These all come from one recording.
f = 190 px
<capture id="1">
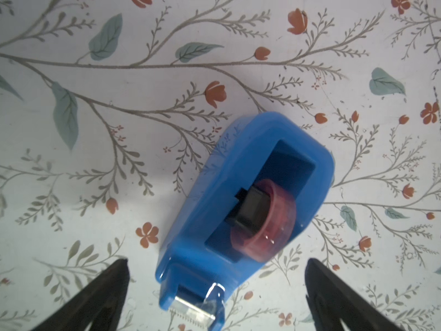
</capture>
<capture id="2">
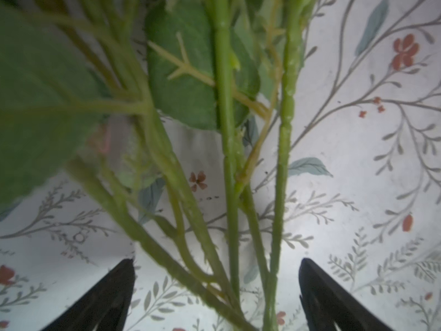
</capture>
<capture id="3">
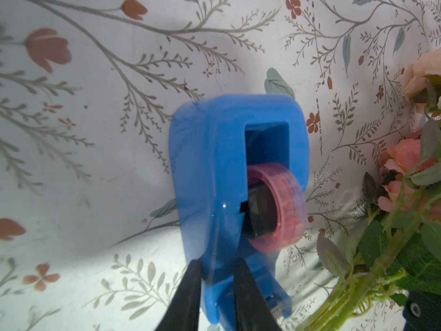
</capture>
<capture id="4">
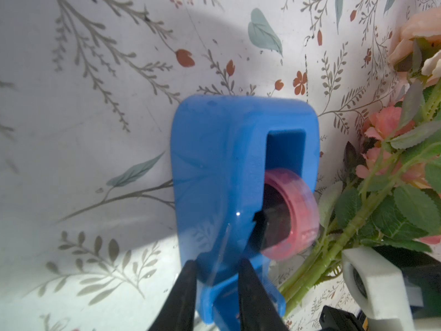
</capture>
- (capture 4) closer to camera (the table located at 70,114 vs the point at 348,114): the table located at 70,114
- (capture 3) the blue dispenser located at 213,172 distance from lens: 0.072 m
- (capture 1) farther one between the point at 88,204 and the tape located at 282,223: the point at 88,204
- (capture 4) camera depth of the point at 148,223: 0.094 m
